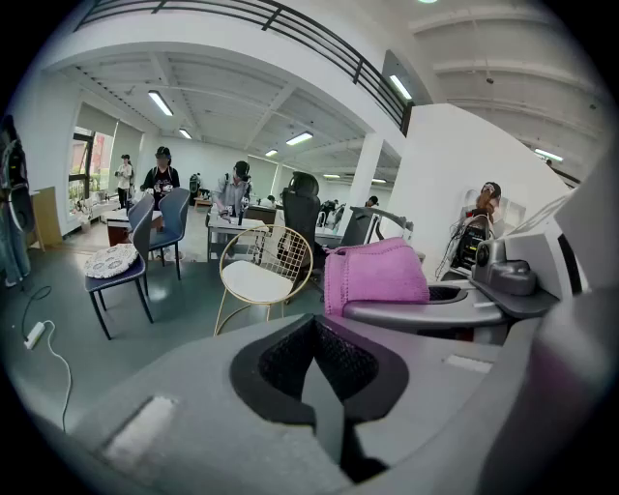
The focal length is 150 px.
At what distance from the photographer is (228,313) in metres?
0.967

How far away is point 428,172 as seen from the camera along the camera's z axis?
1995 mm

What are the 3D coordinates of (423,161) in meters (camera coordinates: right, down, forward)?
(2.053, -1.536, 2.071)

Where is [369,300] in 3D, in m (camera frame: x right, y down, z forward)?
(0.044, 0.041, 0.101)

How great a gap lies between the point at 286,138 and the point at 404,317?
4950 mm

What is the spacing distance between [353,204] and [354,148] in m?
1.979

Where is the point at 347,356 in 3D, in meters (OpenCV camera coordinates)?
(0.020, 0.061, 0.068)

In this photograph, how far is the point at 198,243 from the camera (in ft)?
7.557

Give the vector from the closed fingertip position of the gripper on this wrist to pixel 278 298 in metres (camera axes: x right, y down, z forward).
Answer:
(-0.169, 0.206, 0.574)

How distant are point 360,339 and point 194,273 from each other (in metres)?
1.707

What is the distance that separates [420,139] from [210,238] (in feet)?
12.667

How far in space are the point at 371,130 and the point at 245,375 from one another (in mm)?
2877

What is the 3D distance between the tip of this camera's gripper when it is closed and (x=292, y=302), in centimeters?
133.6

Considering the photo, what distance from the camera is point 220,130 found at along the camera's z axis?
3298 mm

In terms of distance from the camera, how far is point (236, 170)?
1.476 meters

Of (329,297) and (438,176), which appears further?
(438,176)

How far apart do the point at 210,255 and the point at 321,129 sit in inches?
133.38

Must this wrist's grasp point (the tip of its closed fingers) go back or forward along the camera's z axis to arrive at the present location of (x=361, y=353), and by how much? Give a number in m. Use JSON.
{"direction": "back", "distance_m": 0.051}

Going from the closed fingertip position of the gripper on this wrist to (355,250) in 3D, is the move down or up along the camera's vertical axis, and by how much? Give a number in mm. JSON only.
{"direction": "up", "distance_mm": 48}

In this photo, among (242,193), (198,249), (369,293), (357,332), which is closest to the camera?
(357,332)

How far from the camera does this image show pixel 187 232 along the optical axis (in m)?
2.518

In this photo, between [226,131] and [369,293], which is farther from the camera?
[226,131]

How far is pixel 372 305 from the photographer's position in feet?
0.306

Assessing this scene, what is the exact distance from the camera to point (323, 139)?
341.4 centimetres

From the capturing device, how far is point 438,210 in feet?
6.232

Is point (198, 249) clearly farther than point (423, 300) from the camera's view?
Yes

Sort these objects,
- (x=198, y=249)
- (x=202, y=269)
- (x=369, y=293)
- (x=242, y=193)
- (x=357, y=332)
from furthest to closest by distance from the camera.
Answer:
(x=198, y=249), (x=242, y=193), (x=202, y=269), (x=369, y=293), (x=357, y=332)
